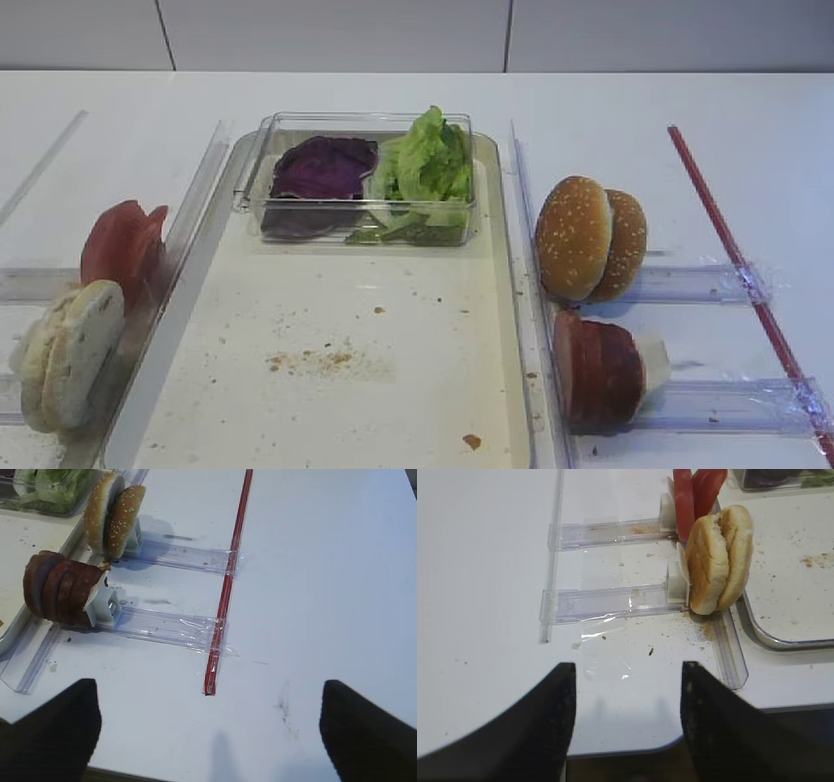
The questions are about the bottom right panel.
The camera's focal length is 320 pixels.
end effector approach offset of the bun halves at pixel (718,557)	14.4 cm
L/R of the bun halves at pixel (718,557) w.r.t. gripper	Right
